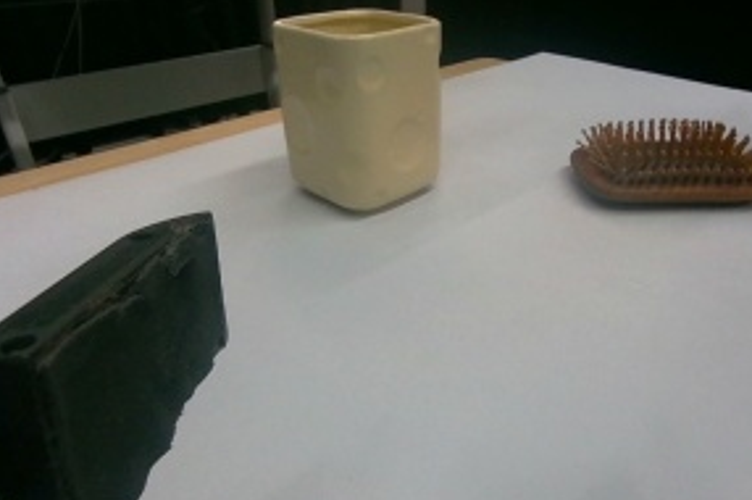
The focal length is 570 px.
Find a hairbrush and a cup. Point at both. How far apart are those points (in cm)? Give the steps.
Hairbrush: at (656, 159), depth ≈ 38.4 cm
Cup: at (358, 75), depth ≈ 31.1 cm
Gap in the image plane ≈ 19.2 cm
Depth gap = 38.4 - 31.1 = 7.3 cm
Straight-line distance = √(gap in the image plane² + depth gap²) = √(19.2² + 7.3²) = 20.5 cm
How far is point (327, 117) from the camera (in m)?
0.331
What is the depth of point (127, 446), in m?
0.069
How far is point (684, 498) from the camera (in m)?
0.187
